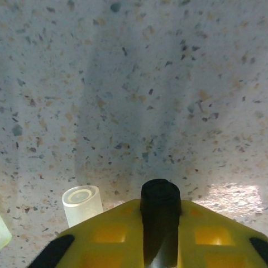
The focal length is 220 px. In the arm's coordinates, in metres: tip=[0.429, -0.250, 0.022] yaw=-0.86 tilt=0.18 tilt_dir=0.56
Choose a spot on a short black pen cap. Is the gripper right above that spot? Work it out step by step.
Short black pen cap: pixel (160, 196)
Going straight down, the gripper lands at: (160, 213)
Gap right in the image: about 0.000 m
Gap up in the image: about 0.016 m
Image right, in the arm's axes = (cos(yaw), sin(yaw)) = (cos(-0.86), sin(-0.86)) = (0.652, -0.758)
Image up, in the arm's axes = (-sin(yaw), cos(yaw)) = (0.758, 0.652)
Move = gap right * image right + gap up * image up = 0.000 * (0.652, -0.758) + 0.016 * (0.758, 0.652) = (0.012, 0.010) m
Target = tip + move = (0.429, -0.250) + (0.012, 0.010) = (0.441, -0.240) m
Length of the move = sqrt(0.012^2 + 0.010^2) = 0.016 m
Lined up (within 0.02 m)? 0.016 < 0.02, so yes
